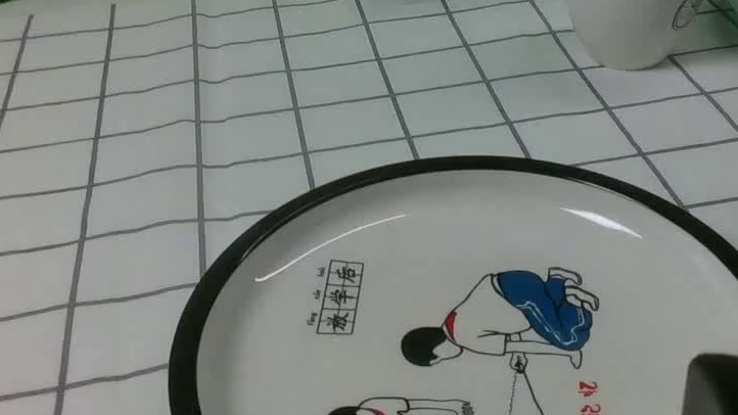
the spot at pixel [249, 203] or the spot at pixel [119, 351] in front:
the spot at pixel [119, 351]
deeper of the spot at pixel [150, 380] and the spot at pixel [580, 129]:
the spot at pixel [580, 129]
depth at the spot at pixel [121, 49]:
51cm
the spot at pixel [618, 395] observed depth:
28cm
the spot at pixel [636, 74] z-depth:
45cm
3D dist the spot at pixel [636, 74] to the spot at pixel [119, 351]:
28cm
